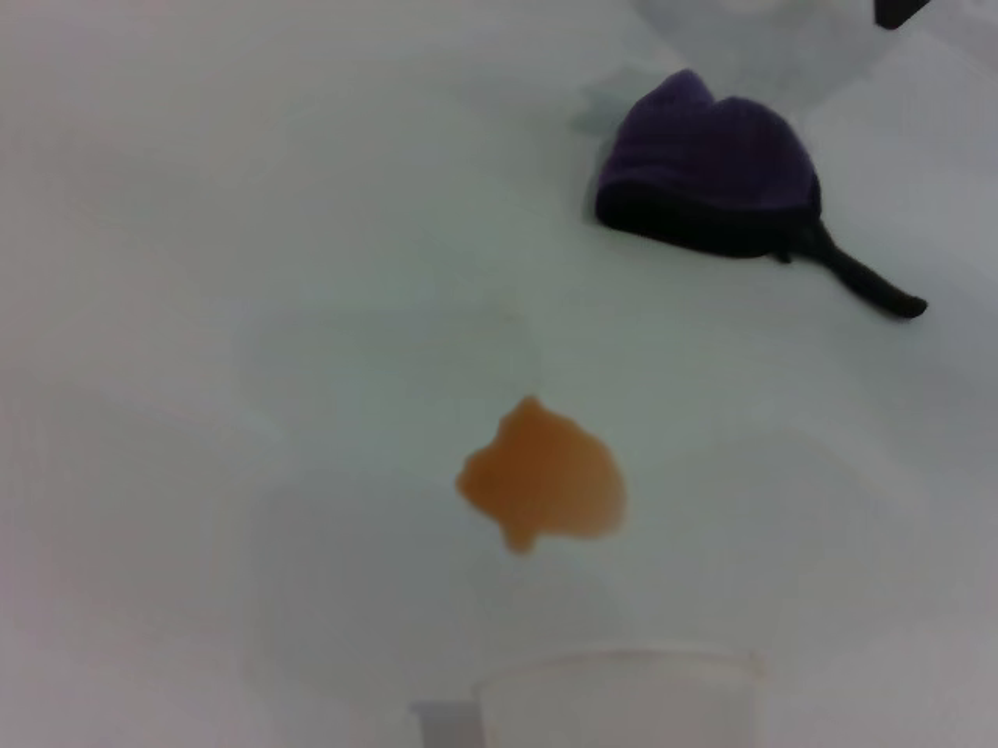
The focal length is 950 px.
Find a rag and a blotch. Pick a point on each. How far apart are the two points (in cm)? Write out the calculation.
Rag: pixel (710, 161), depth ≈ 38.9 cm
Blotch: pixel (541, 476), depth ≈ 31.1 cm
Offset in the image plane ≈ 14.1 cm
Depth offset = 38.9 − 31.1 = 7.8 cm
Total distance = √(offset in the image plane² + depth offset²) = √(14.1² + 7.8²) = 16.1 cm
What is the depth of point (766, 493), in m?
0.327
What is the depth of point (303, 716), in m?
0.250
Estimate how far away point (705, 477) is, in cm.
32.5
